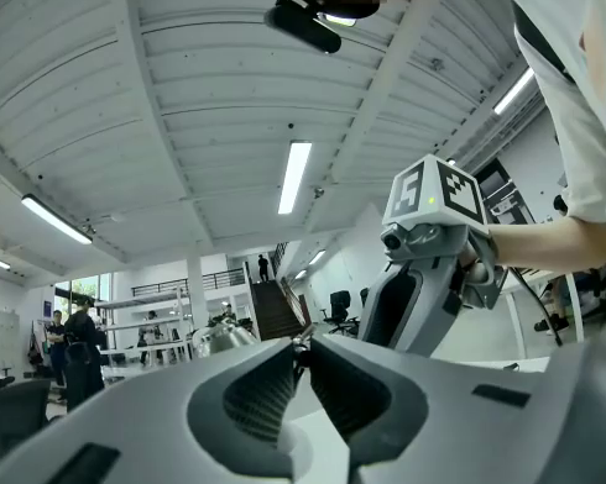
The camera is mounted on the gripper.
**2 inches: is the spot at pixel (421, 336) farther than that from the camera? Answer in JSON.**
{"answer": true}

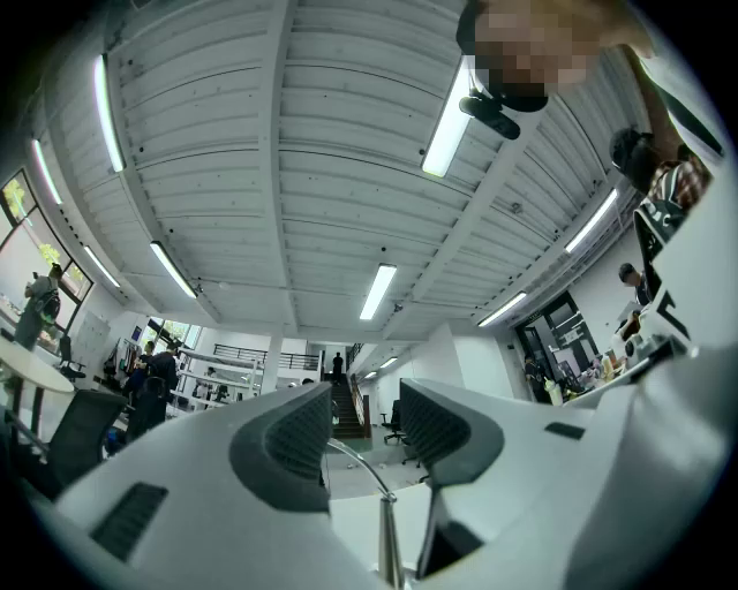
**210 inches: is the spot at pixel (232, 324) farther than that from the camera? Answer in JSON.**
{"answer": false}

